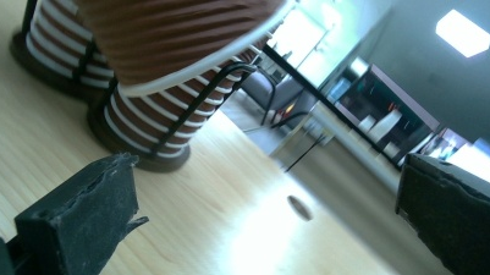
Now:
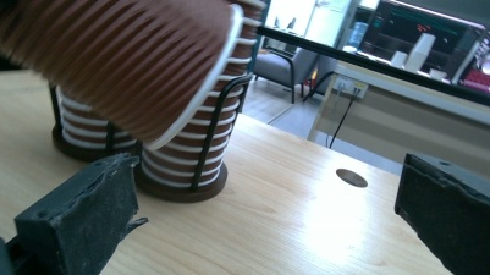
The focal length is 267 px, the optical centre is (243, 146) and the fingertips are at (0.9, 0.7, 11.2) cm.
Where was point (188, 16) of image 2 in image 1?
out of view
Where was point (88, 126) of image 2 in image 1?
[61, 44]
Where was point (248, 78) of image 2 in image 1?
[251, 68]
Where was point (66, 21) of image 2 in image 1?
out of view
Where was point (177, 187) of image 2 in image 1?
[135, 148]
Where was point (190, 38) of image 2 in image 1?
out of view
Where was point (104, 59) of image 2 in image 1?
out of view
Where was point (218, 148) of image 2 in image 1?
[193, 125]
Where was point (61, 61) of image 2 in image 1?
out of view
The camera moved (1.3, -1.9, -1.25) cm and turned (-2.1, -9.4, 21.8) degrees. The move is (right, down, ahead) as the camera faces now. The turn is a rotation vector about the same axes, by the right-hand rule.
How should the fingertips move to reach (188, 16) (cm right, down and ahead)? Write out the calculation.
Match in image 1: out of view, so can't triangulate
Estimated depth ~ 10.7 cm
Right of the camera = (x - centre x) * depth / focal length = (188 - 243) * 10.7 / 267 = -2.2 cm
Down from the camera = (y - centre y) * depth / focal length = (16 - 146) * 10.7 / 267 = -5.2 cm
Offset = (right, down, depth) - fingertips = (-2.2, -5.2, 10.7) - (0.9, 0.7, 11.2) = (-3.1, -5.9, -0.5) cm
Between the fingers? no
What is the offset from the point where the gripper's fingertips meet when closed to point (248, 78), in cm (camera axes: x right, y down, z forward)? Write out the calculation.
Match in image 1: (251, 68)
Lens distortion: small
Without the rotation = (251, 68) rotated by (2.1, 9.4, -21.8) degrees = (262, 51)
Shift in y = 51 - 78 = -27 px
Pixels from centre = 51 - 146 = -95 px
Depth = (focal length * move down - pixels from centre * move ahead) / shift = (267 * (-1.9) - (-95) * (-1.25)) / (-27) = (-507.3 - 118.75) / (-27) = -626.05 / (-27) = 23.2 cm
Right of the camera = (x - centre x) * depth / focal length = (248 - 243) * 23.2 / 267 = 0.4 cm
Down from the camera = (y - centre y) * depth / focal length = (78 - 146) * 23.2 / 267 = -5.9 cm
Offset = (right, down, depth) - fingertips = (0.4, -5.9, 23.2) - (0.9, 0.7, 11.2) = (-0.5, -6.6, 12.0) cm
Between the fingers? no
